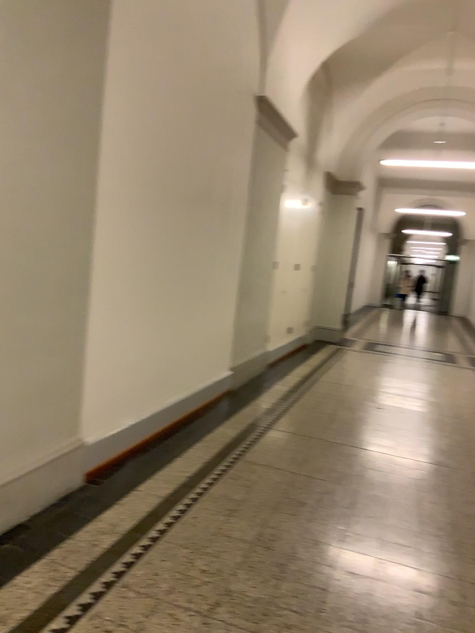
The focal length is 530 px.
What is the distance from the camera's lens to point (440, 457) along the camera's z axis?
4121 mm

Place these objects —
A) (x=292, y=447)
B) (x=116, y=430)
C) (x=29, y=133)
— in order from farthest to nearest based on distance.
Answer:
(x=292, y=447)
(x=116, y=430)
(x=29, y=133)

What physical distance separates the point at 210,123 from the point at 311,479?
2713 mm

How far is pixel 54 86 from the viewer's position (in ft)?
7.86

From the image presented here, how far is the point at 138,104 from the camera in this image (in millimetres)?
3072

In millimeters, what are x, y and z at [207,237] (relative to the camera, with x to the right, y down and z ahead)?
(-236, -593, 4312)

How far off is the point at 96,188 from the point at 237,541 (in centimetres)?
196

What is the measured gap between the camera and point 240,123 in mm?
4656

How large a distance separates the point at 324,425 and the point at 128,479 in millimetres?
2058

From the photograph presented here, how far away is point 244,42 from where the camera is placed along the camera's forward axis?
4520 millimetres

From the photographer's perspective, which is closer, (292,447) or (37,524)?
(37,524)

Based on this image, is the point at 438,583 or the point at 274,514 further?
the point at 274,514

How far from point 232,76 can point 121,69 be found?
1.72 m

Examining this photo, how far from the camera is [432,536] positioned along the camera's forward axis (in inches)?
114

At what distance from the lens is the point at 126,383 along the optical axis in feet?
11.2

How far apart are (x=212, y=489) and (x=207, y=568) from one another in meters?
0.80

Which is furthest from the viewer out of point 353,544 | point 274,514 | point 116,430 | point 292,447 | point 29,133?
point 292,447

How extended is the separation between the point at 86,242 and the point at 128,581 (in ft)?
5.40

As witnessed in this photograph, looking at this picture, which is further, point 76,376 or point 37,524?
point 76,376

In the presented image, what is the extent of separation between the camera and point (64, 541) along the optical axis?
244cm

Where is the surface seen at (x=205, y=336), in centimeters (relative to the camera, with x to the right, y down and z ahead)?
(-27, 23, 455)

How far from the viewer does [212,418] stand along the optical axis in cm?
456

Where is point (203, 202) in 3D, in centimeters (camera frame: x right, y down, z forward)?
(-26, -84, 412)
